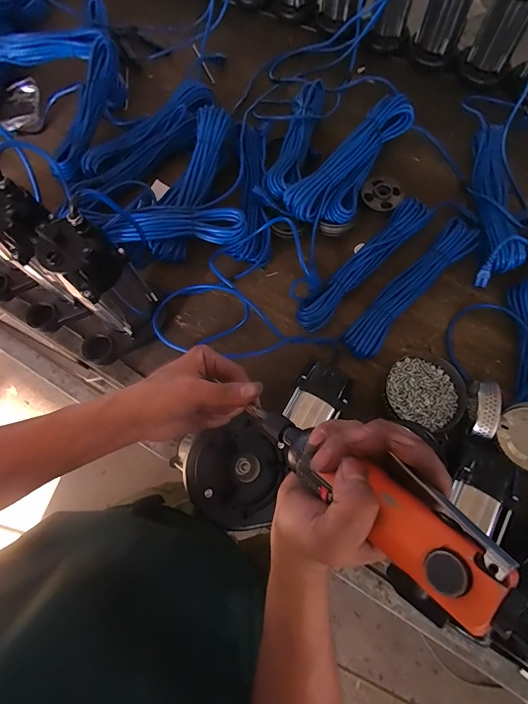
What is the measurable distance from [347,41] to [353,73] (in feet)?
0.27

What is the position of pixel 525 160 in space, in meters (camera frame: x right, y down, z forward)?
(0.605, -0.442, 0.827)

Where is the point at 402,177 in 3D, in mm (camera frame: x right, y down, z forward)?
(314, -396, 813)

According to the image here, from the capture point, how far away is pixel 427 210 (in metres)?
0.71

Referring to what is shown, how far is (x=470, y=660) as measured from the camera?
515 millimetres

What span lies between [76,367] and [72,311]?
108 millimetres

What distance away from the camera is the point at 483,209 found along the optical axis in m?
0.73

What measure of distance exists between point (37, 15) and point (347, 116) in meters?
0.95

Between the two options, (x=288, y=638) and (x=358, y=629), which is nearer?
(x=288, y=638)

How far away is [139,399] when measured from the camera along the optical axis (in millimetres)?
320

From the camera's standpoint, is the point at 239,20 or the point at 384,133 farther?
the point at 239,20

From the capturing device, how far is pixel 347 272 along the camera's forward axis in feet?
2.22

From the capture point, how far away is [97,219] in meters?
0.65

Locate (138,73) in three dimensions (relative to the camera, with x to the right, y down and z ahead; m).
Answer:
(-0.336, -0.742, 0.951)

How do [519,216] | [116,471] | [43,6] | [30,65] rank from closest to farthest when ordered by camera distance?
[519,216], [30,65], [43,6], [116,471]

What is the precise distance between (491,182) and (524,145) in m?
0.22

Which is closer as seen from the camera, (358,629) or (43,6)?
(43,6)

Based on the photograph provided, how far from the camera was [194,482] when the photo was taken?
376 mm

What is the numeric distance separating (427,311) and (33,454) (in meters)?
0.68

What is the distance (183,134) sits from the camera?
2.691ft

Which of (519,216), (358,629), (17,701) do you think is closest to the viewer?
(17,701)

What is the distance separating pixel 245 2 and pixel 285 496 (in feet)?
4.39

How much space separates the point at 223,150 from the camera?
0.81m
